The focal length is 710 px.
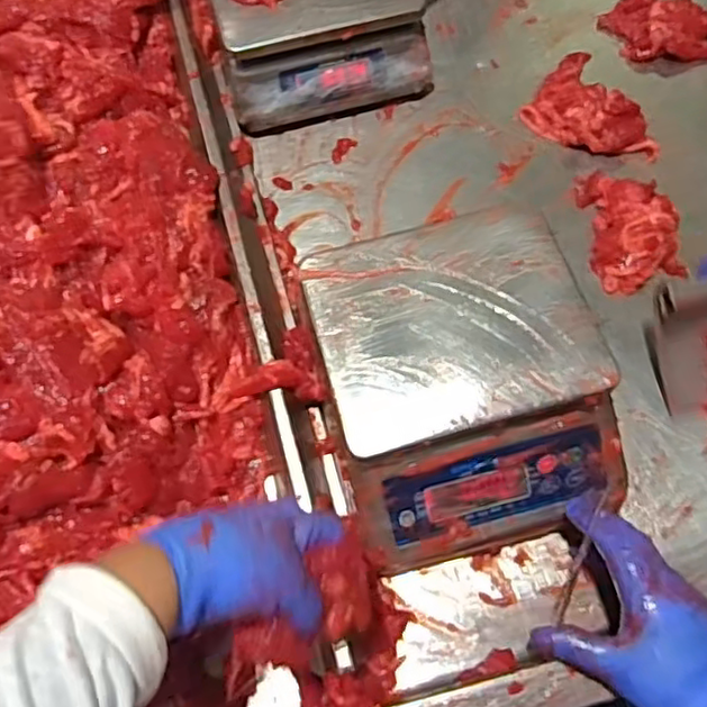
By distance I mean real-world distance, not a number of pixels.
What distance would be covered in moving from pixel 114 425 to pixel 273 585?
0.810ft

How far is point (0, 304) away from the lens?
594mm

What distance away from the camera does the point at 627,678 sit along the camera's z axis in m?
0.531

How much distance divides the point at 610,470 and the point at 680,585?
0.329 ft

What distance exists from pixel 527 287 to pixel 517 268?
0.063 ft

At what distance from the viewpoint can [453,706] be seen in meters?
0.573

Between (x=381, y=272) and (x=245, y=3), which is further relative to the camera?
(x=245, y=3)

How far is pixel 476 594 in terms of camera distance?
63.4 cm

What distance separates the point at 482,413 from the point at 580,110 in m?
0.414

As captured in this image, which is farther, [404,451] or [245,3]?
[245,3]

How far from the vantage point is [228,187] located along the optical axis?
2.356 ft

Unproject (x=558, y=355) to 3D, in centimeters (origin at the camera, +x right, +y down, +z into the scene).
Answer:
(16.4, -0.2, 58.2)

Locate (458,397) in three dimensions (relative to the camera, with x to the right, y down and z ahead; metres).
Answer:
(0.082, 0.030, 0.572)

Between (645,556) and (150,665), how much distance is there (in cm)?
35.6

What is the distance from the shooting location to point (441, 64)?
2.771 ft

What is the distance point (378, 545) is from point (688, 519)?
0.276 m

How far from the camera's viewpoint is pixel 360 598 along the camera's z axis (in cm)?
50.2

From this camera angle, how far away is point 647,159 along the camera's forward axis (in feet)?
2.576

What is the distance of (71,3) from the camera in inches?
30.56

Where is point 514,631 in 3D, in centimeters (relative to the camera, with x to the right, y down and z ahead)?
(13.2, 22.5, 62.5)
